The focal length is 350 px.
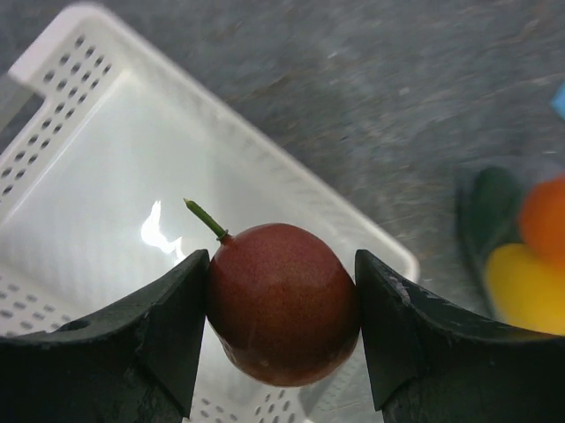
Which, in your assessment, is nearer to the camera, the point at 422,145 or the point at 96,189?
the point at 96,189

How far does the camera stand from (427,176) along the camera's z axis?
349mm

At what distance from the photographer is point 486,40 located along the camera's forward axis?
1.159 ft

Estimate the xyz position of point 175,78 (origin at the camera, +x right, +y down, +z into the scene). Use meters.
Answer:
(-0.072, -0.084, 0.218)

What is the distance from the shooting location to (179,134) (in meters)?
0.295

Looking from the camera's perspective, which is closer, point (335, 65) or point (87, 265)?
point (87, 265)

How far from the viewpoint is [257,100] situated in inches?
12.20

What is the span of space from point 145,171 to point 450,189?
0.298 m

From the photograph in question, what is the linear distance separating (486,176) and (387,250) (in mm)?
149

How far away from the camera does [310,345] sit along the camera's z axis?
0.376 ft

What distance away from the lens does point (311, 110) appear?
321 millimetres

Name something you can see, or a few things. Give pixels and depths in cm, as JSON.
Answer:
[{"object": "dark red fruit", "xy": [282, 326], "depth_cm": 11.4}, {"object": "white basket", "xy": [98, 202], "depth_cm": 28.7}]

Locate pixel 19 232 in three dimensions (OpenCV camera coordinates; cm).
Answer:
(-21.8, 1.7, 27.6)

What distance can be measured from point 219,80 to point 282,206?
12.5 cm

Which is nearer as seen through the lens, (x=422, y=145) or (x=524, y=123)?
(x=422, y=145)

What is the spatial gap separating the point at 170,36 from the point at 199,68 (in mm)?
34

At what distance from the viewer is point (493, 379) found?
0.173 ft

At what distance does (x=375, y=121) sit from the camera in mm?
334
